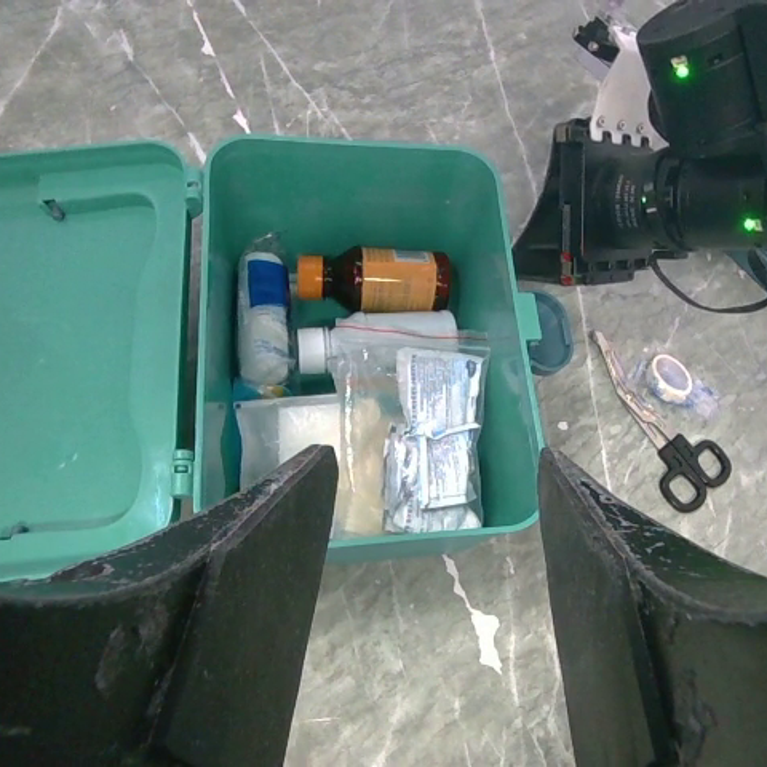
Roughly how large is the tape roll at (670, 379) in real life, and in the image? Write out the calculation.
Physical size ≈ 3.1 cm
Edges: (649, 379), (691, 379)
Size in pixels = 691 - 649 = 42 px
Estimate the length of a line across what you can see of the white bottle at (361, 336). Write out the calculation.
Physical size ≈ 9.9 cm
Edges: (300, 353), (449, 313)
Size in pixels = √((449 - 300)² + (353 - 313)²) = 154 px
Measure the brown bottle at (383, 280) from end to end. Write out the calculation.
Physical size ≈ 9.9 cm
Edges: (297, 275), (450, 284)
Size in pixels = √((450 - 297)² + (284 - 275)²) = 153 px
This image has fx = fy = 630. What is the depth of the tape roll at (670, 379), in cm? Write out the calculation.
Distance from the camera = focal length · physical size / size in pixels = 630 · 3.1 / 42 = 46.5 cm
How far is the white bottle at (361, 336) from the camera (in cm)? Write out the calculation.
Distance from the camera = focal length · physical size / size in pixels = 630 · 9.9 / 154 = 40.5 cm
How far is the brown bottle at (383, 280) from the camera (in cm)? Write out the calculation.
Distance from the camera = focal length · physical size / size in pixels = 630 · 9.9 / 153 = 40.8 cm
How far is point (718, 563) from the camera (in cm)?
8.2
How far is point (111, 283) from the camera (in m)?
0.316
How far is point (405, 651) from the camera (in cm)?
36.9
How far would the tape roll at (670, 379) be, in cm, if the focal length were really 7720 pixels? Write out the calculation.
Distance from the camera = focal length · physical size / size in pixels = 7720 · 3.1 / 42 = 569.8 cm
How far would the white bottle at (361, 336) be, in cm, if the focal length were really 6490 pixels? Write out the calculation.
Distance from the camera = focal length · physical size / size in pixels = 6490 · 9.9 / 154 = 417.2 cm
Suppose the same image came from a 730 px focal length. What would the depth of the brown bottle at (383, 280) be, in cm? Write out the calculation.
Distance from the camera = focal length · physical size / size in pixels = 730 · 9.9 / 153 = 47.2 cm
